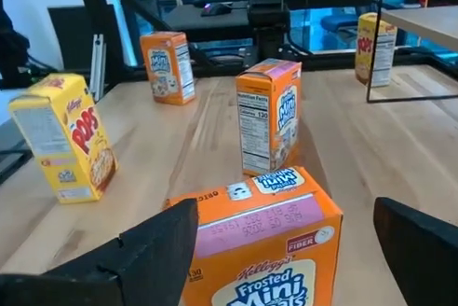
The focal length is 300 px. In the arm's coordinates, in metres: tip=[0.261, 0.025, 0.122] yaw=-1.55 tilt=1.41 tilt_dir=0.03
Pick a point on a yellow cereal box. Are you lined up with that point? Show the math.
Yellow cereal box: at (53, 111)
Spot straight below the gripper: below the picture
Offset right in the picture ~ -0.205 m
Offset up in the picture ~ 0.177 m
Picture right, in the arm's axes = (cos(yaw), sin(yaw)) = (cos(-1.55), sin(-1.55)) = (0.021, -1.000)
Picture up, in the arm's axes = (-sin(yaw), cos(yaw)) = (1.000, 0.021)
Move = offset right * picture right + offset up * picture up = -0.205 * (0.021, -1.000) + 0.177 * (1.000, 0.021) = (0.173, 0.209) m
Target = tip + move = (0.261, 0.025) + (0.173, 0.209) = (0.434, 0.234) m
Length of the move = sqrt(0.173**2 + 0.209**2) = 0.271 m
Lined up (within 0.02 m)? 0.271 >= 0.02, so no
